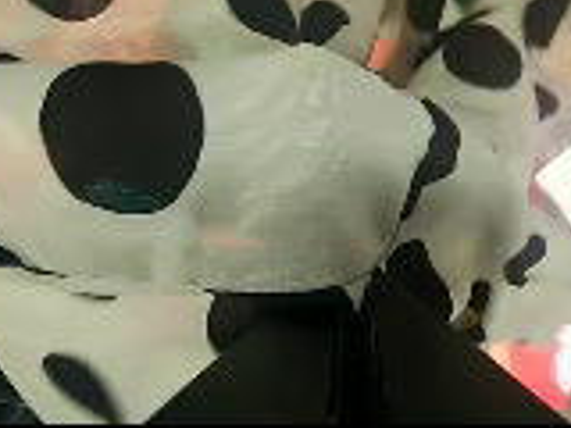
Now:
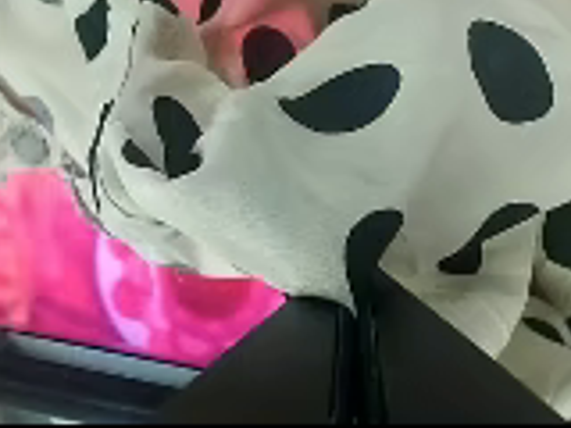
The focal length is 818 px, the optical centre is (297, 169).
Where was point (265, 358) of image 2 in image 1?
on the gripper
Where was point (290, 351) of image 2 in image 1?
on the gripper
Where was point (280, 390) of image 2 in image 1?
on the gripper
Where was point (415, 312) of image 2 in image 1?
on the gripper
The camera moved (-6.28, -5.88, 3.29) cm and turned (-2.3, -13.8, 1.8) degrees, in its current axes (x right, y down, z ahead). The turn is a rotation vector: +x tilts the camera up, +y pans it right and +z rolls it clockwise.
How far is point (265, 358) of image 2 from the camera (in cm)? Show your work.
In image 1: it moves with the camera, so can't triangulate
Depth by eye ≈ 11.8 cm
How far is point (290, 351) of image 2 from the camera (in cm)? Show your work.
In image 1: it moves with the camera, so can't triangulate
Depth by eye ≈ 12.0 cm
